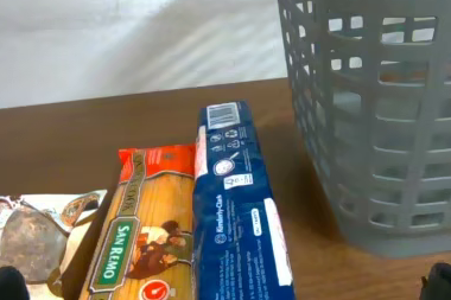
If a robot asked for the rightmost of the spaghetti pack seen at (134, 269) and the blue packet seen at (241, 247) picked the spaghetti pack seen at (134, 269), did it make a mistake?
Yes
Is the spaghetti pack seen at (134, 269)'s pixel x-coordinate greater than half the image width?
No
